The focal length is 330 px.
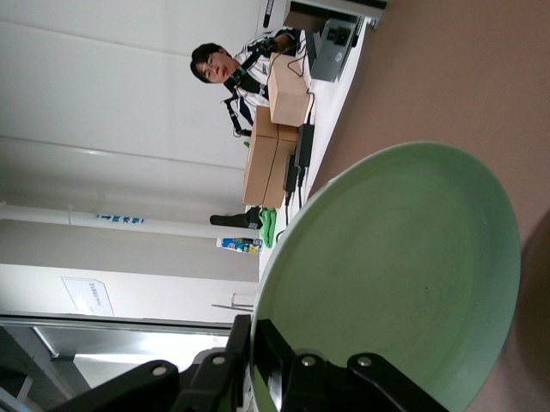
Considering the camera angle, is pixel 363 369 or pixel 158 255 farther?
pixel 158 255

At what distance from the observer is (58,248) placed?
2.790 m

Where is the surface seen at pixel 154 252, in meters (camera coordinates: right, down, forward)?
(-1.070, 0.374, 2.882)

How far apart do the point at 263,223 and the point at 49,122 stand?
2.229 meters

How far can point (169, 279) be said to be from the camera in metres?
2.774

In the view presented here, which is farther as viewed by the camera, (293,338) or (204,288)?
(204,288)

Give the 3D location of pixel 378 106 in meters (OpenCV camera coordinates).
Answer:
(0.138, -0.142, 0.453)

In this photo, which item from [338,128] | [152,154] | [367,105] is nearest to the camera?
[367,105]

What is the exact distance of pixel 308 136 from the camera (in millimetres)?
806

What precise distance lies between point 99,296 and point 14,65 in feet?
6.178

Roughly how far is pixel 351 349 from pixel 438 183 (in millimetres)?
97

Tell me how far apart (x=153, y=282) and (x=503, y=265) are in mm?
2924

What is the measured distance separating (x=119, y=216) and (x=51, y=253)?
2.008 feet

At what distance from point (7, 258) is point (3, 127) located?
1.043m

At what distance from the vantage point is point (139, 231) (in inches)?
114.96

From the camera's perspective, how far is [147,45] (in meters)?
2.193

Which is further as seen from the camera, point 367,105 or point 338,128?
point 338,128

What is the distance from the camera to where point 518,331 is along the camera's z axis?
0.211 metres

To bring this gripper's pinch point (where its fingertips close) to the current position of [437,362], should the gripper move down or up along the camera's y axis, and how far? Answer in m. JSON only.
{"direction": "down", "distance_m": 0.028}

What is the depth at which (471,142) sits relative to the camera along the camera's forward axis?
0.272 m

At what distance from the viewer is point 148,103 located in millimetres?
2434

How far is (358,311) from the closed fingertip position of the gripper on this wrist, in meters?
0.055

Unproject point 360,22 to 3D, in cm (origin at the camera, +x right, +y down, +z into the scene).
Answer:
(13.9, -31.5, 55.6)

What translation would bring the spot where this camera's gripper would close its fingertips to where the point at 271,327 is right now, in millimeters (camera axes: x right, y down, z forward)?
(8, -11, -19)

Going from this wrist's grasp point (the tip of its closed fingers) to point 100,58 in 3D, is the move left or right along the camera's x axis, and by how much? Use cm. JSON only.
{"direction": "left", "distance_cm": 119.5}

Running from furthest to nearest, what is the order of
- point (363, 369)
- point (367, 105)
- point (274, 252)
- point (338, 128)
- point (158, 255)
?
point (158, 255) → point (338, 128) → point (367, 105) → point (274, 252) → point (363, 369)

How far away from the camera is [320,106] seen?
757 millimetres
